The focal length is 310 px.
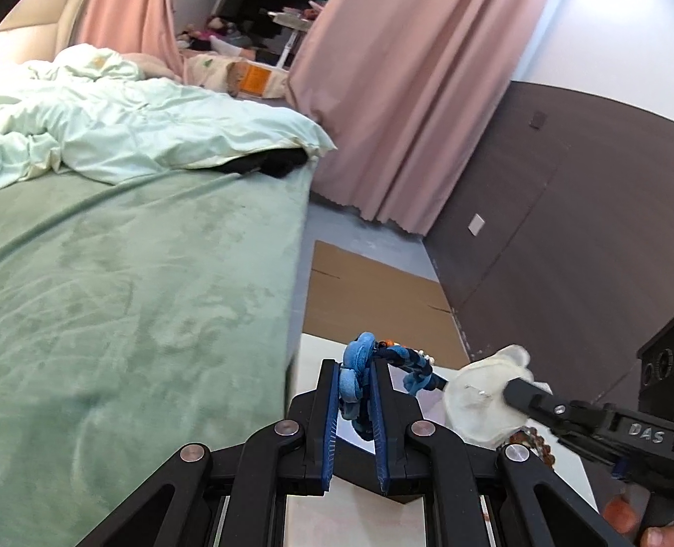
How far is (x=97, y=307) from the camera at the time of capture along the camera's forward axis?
0.785 ft

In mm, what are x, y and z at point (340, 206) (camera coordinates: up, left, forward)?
(392, -17, 1790)

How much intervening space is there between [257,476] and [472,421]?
145 millimetres

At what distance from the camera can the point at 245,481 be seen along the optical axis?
5.5cm

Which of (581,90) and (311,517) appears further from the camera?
(581,90)

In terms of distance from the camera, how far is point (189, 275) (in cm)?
33.3

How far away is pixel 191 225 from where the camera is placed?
40.7cm

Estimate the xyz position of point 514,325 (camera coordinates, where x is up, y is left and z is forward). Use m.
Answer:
(-0.177, -0.618, 0.941)

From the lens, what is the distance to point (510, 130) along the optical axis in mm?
1221

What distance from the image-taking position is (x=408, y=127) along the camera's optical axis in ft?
4.473

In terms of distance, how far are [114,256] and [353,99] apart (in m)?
1.355

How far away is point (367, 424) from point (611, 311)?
854mm

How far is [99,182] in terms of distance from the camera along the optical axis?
1.274 ft

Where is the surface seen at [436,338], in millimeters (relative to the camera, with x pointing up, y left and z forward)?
(-251, -389, 1140)

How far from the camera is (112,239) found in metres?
0.318

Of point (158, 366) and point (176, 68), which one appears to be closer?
point (158, 366)

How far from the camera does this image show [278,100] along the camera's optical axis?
1262 millimetres

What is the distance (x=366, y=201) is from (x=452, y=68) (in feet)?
2.831

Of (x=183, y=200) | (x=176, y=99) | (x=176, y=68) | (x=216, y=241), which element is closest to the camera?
(x=216, y=241)

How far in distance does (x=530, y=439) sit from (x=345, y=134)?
1.483 metres

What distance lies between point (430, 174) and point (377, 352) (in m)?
1.581

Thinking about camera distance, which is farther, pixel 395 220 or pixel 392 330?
pixel 395 220

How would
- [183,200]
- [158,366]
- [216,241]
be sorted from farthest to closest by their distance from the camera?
[183,200] > [216,241] > [158,366]
